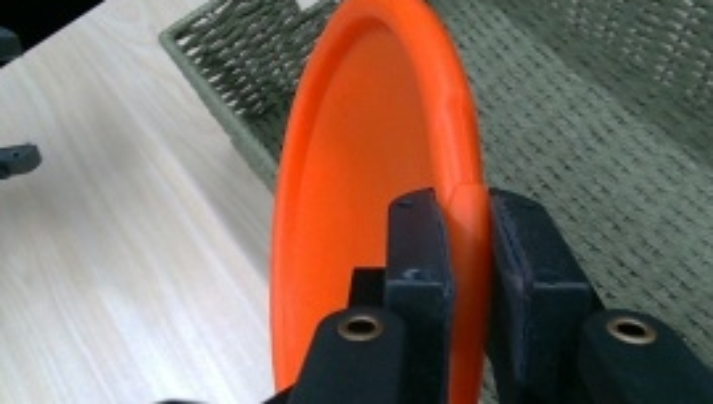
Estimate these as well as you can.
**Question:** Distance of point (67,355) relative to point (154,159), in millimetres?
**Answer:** 156mm.

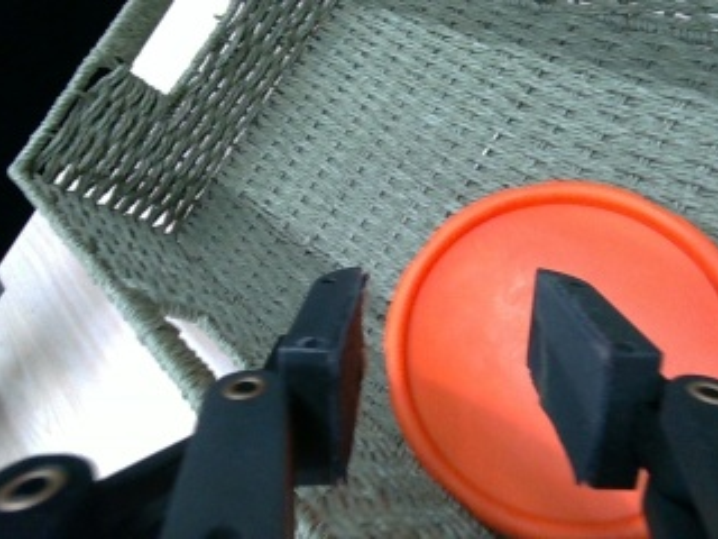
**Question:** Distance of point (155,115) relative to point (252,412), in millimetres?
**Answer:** 311mm.

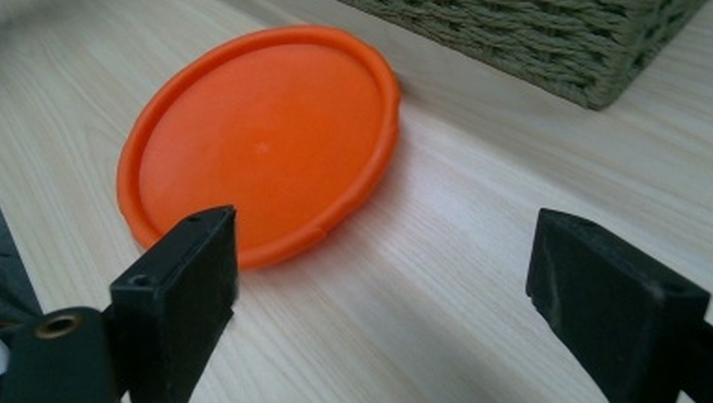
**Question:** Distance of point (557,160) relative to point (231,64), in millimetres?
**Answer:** 187mm.

